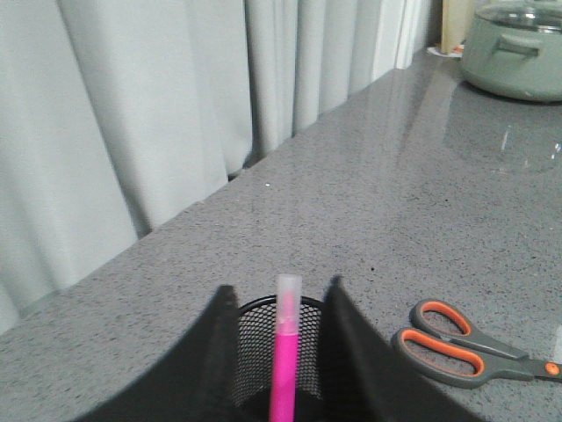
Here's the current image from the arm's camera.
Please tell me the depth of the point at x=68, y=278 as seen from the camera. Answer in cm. approximately 40.4 centimeters
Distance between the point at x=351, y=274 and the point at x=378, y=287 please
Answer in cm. approximately 2.9 centimeters
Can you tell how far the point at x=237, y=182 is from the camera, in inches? approximately 22.5 inches
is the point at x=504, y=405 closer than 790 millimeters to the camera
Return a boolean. true
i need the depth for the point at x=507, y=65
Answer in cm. approximately 78.6 centimeters
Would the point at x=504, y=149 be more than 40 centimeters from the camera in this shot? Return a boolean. true
